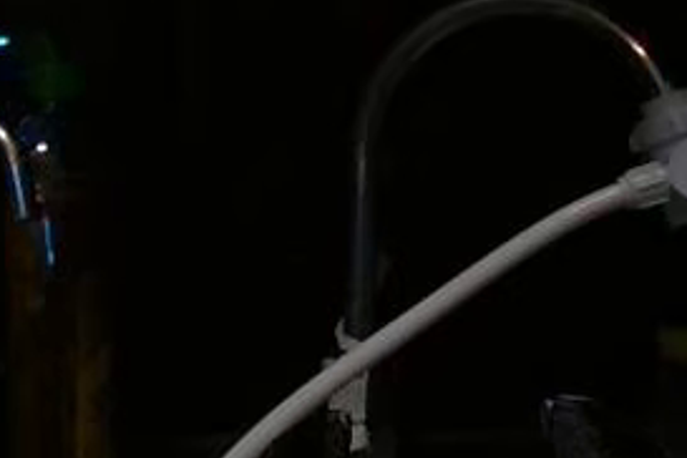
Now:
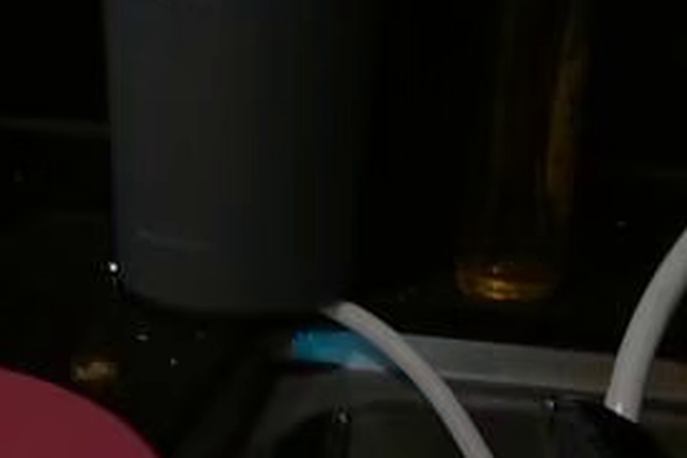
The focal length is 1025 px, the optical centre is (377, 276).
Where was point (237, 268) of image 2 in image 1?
out of view
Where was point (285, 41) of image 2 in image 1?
out of view
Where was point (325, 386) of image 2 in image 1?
out of view
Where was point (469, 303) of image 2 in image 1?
out of view
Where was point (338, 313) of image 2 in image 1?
out of view
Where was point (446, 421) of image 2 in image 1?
out of view
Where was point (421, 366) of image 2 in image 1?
out of view
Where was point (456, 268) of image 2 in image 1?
out of view
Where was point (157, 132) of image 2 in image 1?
out of view
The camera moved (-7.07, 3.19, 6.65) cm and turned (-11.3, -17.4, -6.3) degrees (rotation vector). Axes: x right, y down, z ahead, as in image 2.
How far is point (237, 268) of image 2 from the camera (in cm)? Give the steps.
Match in image 1: out of view, so can't triangulate
Estimated depth ≈ 43.8 cm
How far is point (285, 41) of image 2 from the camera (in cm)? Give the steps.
Match in image 1: out of view, so can't triangulate
Estimated depth ≈ 41.1 cm
